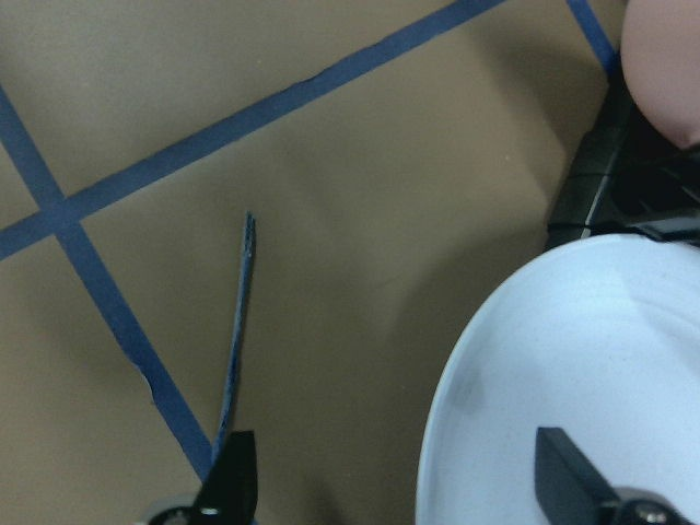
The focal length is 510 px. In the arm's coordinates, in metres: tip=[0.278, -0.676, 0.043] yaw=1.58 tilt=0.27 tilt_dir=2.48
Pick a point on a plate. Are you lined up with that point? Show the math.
Plate: at (580, 350)
Where the gripper would land: (367, 420)
Offset right in the image ~ 0.081 m
Offset up in the image ~ 0.026 m
Image right, in the arm's axes = (cos(yaw), sin(yaw)) = (cos(1.58), sin(1.58)) = (-0.009, 1.000)
Image up, in the arm's axes = (-sin(yaw), cos(yaw)) = (-1.000, -0.009)
Move = offset right * image right + offset up * image up = 0.081 * (-0.009, 1.000) + 0.026 * (-1.000, -0.009) = (-0.027, 0.081) m
New position = tip + move = (0.278, -0.676) + (-0.027, 0.081) = (0.251, -0.595) m
Distance to move = sqrt((-0.027)**2 + 0.081**2) = 0.085 m
Lined up (within 0.02 m)? 0.085 >= 0.02, so no
